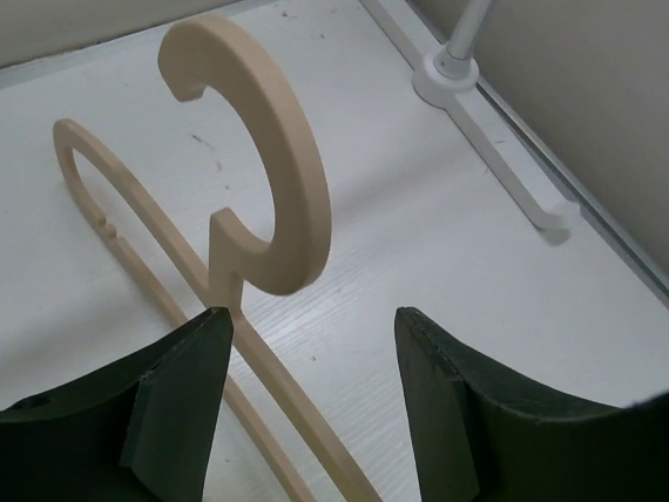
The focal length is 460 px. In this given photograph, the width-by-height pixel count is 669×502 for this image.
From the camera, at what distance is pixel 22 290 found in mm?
307

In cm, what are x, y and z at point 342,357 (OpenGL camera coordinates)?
(0.5, -7.6, -32.8)

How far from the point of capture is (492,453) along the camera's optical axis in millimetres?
62

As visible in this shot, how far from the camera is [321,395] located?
0.313 m

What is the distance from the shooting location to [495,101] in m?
0.488

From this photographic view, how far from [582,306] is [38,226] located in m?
0.430

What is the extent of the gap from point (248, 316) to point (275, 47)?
0.266m

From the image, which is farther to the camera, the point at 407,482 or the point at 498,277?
the point at 498,277

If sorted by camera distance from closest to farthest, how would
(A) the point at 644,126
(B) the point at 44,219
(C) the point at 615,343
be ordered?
(B) the point at 44,219, (C) the point at 615,343, (A) the point at 644,126

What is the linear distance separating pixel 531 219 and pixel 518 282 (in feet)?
0.206

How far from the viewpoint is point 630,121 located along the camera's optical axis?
415 millimetres

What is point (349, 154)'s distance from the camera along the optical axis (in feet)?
1.327

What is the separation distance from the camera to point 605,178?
45.4cm

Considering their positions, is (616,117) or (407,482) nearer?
(407,482)

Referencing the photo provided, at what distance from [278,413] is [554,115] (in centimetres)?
39.6

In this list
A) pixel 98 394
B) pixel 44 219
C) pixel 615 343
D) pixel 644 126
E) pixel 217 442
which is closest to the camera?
pixel 98 394

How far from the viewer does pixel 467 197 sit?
1.340 feet

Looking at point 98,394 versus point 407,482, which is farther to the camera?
point 407,482

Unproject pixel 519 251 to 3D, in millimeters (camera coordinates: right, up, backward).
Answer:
(158, -1, -394)

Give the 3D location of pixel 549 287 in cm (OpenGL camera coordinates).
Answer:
(18.0, -3.1, -38.4)

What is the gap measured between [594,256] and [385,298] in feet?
0.660

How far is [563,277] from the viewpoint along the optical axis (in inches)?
15.41

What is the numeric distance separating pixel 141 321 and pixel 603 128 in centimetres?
43.9
